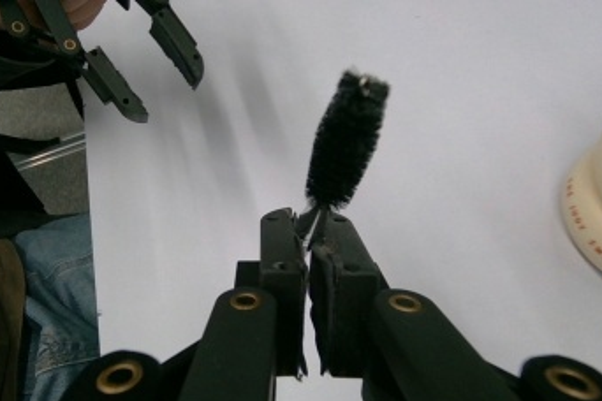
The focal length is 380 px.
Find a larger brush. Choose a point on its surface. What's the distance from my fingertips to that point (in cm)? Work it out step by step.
Where the fingertips would meet: pixel (293, 233), depth ≈ 11.2 cm
Larger brush: pixel (345, 143), depth ≈ 7.4 cm
Forward = object depth - fingertip depth = 7.4 - 11.2 = -3.8 cm
Right of the fingertips ≈ 0.7 cm
Down from the fingertips ≈ -2.0 cm
Straight-line distance = √(forward² + right² + down²) = √((-3.8)² + 0.7² + (-2.0)²) = 4.4 cm
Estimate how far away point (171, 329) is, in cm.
23.2
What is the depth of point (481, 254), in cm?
21.6
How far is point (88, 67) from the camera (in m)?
0.197
